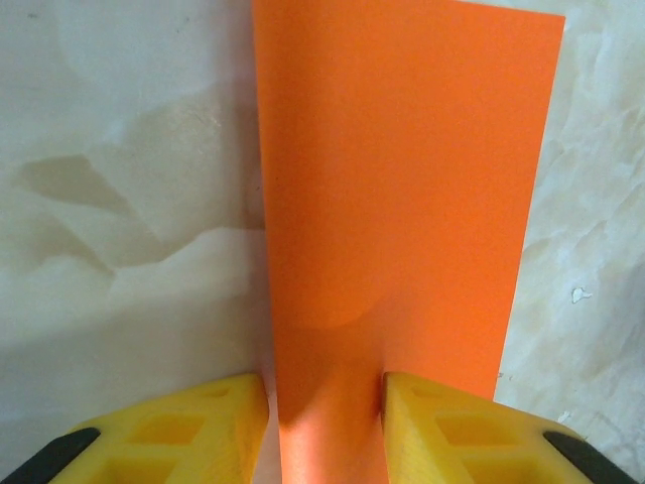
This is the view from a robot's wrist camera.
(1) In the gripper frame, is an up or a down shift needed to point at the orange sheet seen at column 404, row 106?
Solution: up
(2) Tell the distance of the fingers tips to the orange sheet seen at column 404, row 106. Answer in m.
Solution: 0.067 m
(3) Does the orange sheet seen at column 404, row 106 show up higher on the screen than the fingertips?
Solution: yes
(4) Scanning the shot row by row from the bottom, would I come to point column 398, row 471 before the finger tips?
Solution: yes
